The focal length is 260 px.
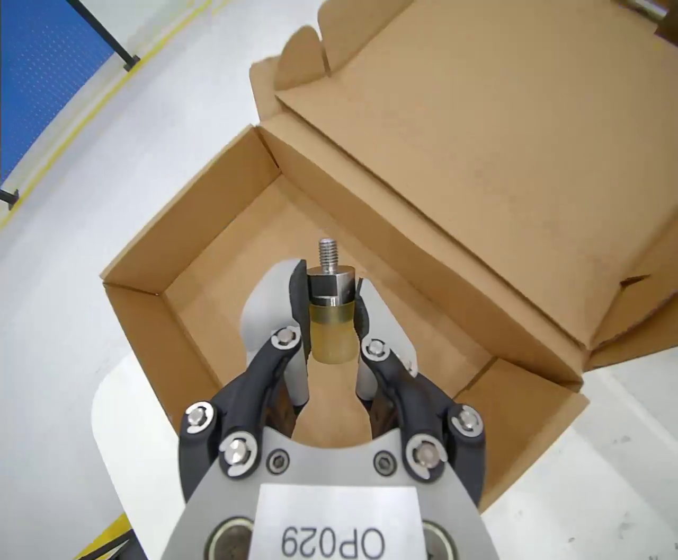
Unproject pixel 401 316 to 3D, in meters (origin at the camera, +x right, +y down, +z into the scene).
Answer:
(0.065, 0.028, 0.223)

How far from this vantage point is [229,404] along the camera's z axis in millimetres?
77

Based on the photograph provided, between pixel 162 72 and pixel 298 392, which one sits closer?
pixel 298 392

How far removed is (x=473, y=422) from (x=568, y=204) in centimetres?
18.7

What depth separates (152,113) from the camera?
1538mm

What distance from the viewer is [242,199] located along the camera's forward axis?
0.279 m

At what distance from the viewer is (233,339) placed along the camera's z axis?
0.833 ft

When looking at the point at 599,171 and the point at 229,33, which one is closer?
the point at 599,171

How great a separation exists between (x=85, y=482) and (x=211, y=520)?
1.708 metres

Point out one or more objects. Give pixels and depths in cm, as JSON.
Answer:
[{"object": "threaded stud", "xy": [329, 276], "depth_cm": 12.0}]

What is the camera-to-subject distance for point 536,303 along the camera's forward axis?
0.141 meters

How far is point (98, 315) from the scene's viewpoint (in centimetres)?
124.9

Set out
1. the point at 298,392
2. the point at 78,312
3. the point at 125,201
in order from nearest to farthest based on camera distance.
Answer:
the point at 298,392
the point at 78,312
the point at 125,201

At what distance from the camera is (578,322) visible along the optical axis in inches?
5.28

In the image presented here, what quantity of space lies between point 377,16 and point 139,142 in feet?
6.077

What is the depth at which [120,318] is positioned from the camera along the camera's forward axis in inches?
8.47

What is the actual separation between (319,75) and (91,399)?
1631 millimetres

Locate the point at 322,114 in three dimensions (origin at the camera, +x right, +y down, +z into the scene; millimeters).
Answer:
(-5, -150, 218)
